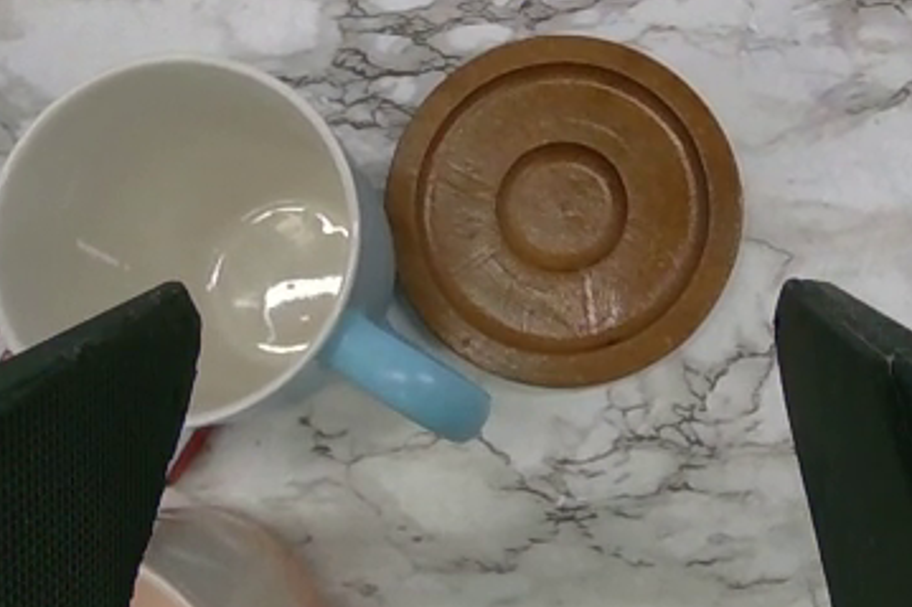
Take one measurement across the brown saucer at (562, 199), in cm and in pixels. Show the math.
True span ≈ 10.9 cm
Opposite edges: (534, 38), (598, 383)
Span in the image = √((598 − 534)² + (383 − 38)²) = 351 px
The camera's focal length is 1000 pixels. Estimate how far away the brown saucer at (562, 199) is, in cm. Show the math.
Depth = focal length × true span ÷ span in the image = 1000 × 10.9 ÷ 351 = 31.1 cm
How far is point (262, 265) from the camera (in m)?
0.31
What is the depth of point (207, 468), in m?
0.30
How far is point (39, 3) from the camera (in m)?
0.34
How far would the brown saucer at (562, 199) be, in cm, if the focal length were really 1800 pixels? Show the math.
Depth = focal length × true span ÷ span in the image = 1800 × 10.9 ÷ 351 = 55.9 cm
